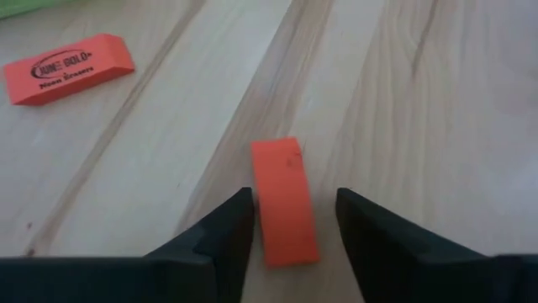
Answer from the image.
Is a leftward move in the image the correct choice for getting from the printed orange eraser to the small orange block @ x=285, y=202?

no

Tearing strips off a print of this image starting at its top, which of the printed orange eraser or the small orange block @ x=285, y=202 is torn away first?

the printed orange eraser

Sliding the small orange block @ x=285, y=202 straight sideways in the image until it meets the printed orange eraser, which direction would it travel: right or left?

left

